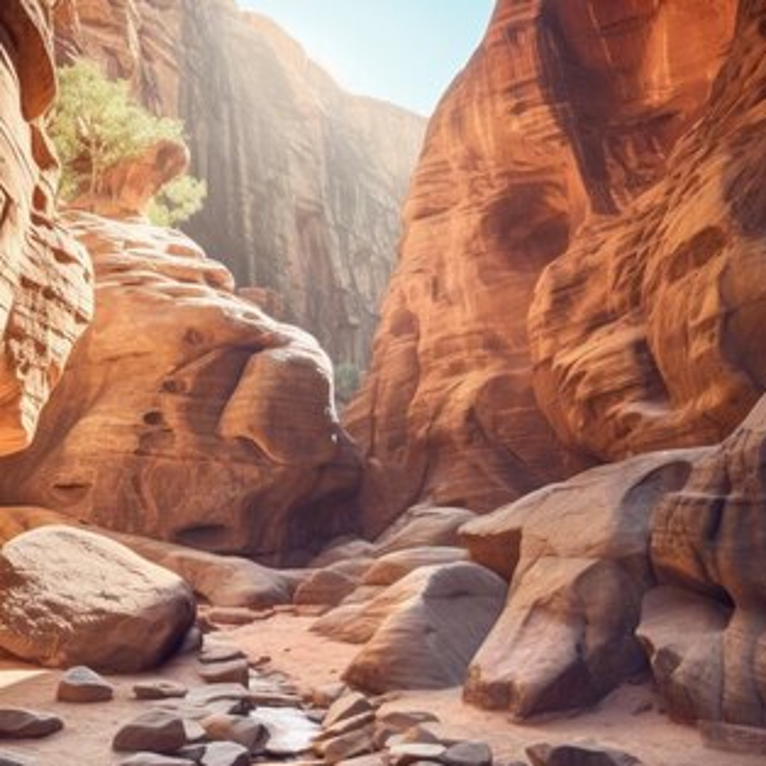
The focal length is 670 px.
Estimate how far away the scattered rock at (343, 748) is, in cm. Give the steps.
Endpoints: (319, 754), (373, 737)
Real size ≈ 41.8 cm
Apparent size = sqrt((373 - 319)^2 + (754 - 737)^2) = 57 px
Depth = focal length * real size / apparent size = 670 * 41.8 / 57 = 491.3 cm
